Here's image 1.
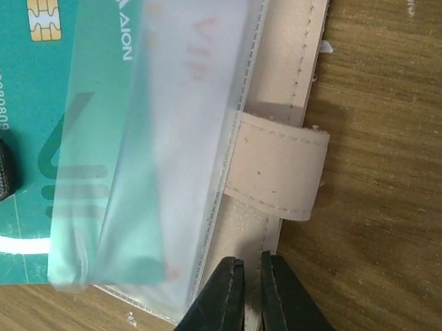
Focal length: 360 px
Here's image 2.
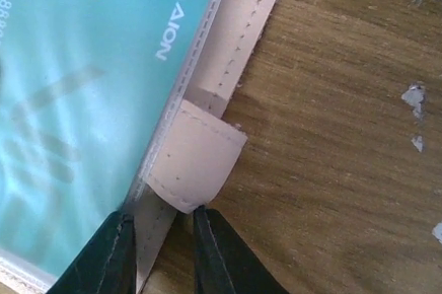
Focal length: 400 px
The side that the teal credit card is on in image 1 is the left.
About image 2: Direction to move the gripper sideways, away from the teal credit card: right.
